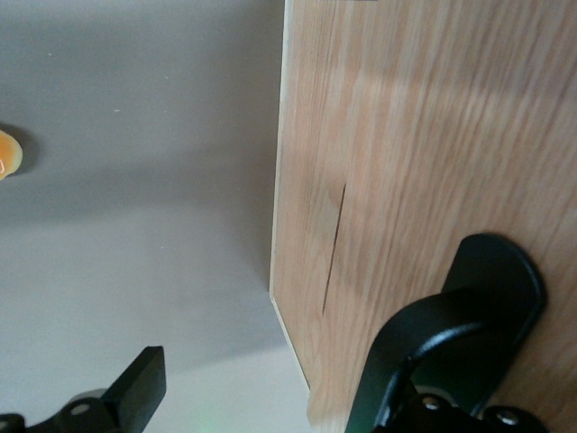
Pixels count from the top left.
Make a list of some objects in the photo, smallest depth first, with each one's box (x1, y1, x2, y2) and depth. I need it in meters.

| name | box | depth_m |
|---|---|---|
| light wooden board | [271, 0, 577, 433] | 0.153 |
| orange object | [0, 131, 23, 180] | 0.256 |

